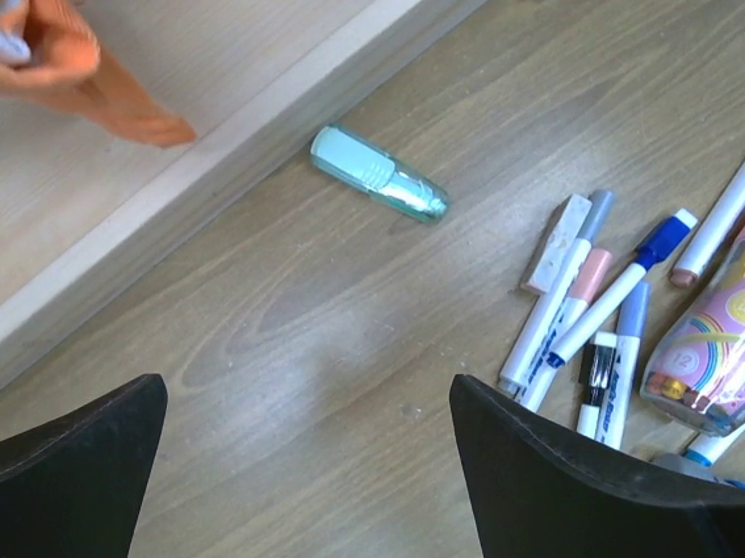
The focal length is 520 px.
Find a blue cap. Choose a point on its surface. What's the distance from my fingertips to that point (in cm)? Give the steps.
Where the fingertips would meet: at (305, 386), depth ≈ 14.9 cm
Blue cap: at (635, 307), depth ≈ 27.4 cm
Ahead = object depth - fingertip depth = 27.4 - 14.9 = 12.5 cm
Right of the fingertips ≈ 17.1 cm
Down from the fingertips ≈ -2.6 cm
Total distance = √(ahead² + right² + down²) = √(12.5² + 17.1² + (-2.6)²) = 21.3 cm
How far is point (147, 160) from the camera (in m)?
0.316
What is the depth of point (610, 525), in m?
0.066
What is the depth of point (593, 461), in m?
0.083
